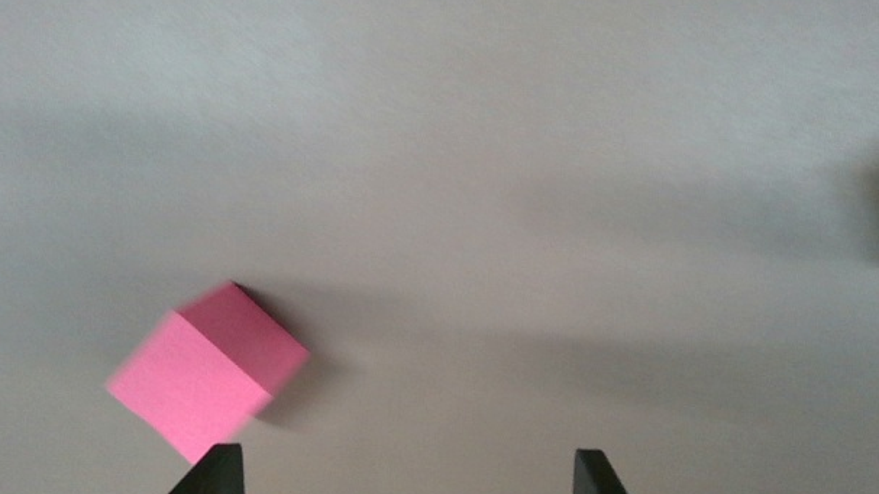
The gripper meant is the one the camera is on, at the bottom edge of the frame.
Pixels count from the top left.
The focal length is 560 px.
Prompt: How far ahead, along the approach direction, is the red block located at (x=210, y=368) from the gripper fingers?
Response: 10.6 cm

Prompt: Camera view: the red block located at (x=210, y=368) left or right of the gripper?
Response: left

